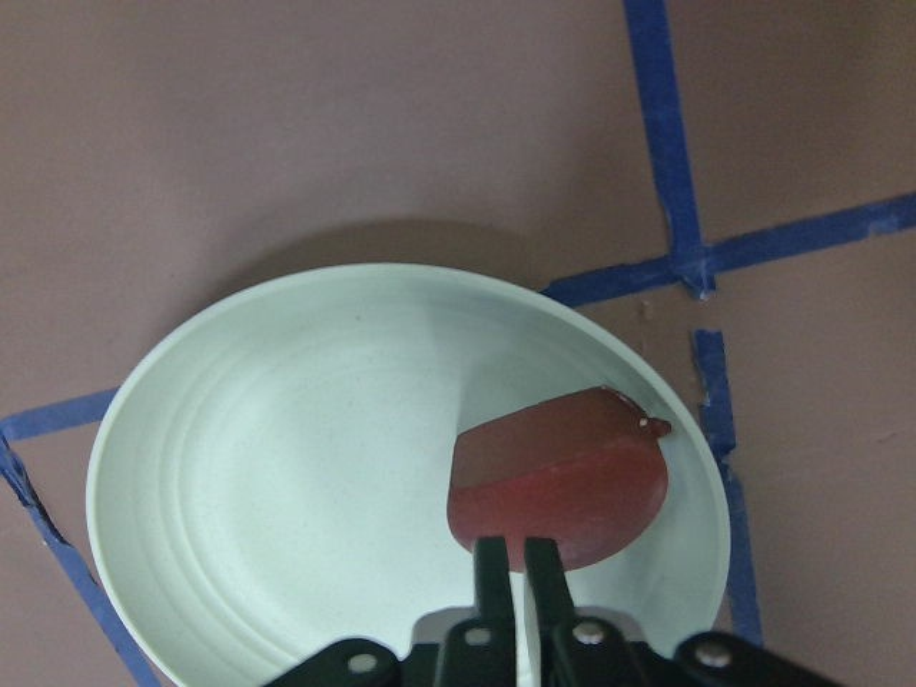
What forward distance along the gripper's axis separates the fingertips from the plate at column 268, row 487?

roughly 6.4 centimetres

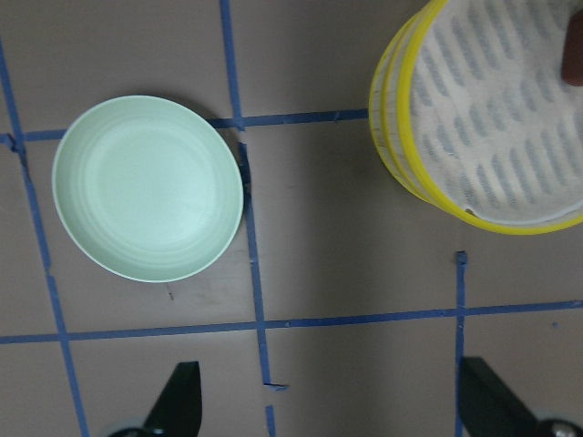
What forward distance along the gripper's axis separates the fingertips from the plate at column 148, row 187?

roughly 31.2 centimetres

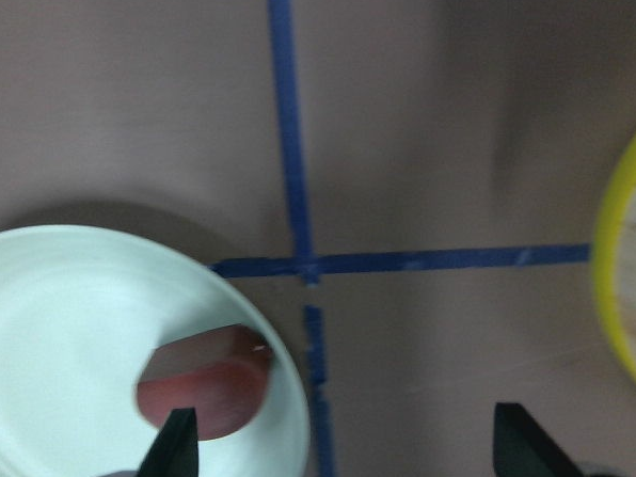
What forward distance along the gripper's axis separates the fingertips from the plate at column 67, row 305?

roughly 8.3 centimetres

